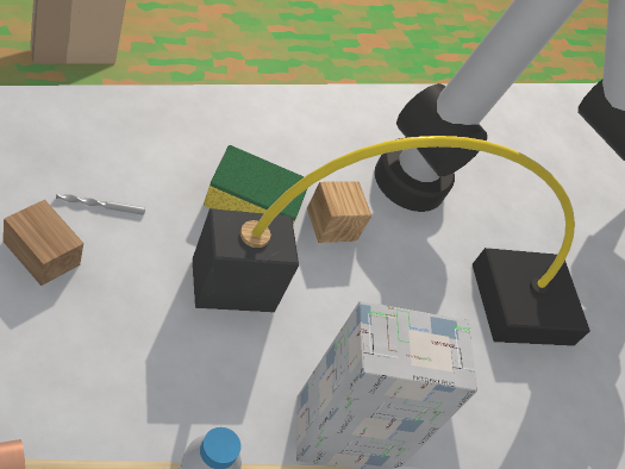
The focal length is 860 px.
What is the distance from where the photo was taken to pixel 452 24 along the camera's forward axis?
2665 millimetres

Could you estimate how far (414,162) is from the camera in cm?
100.0

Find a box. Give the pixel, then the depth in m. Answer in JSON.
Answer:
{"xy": [383, 388], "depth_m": 0.677}

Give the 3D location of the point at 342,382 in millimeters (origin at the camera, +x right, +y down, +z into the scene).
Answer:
(24, 121, 702)

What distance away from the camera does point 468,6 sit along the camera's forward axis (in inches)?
108.29

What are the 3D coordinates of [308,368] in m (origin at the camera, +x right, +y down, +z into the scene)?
(-0.004, 0.133, 0.853)

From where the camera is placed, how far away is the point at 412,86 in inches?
46.23

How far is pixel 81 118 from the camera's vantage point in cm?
95.8

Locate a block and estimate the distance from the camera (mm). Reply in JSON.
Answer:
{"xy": [338, 211], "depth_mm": 927}

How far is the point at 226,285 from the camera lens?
827mm

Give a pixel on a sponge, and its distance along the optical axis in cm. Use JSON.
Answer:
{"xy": [251, 185], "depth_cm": 92.2}

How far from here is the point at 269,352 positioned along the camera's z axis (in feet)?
2.788

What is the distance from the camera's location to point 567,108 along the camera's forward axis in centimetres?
125.4
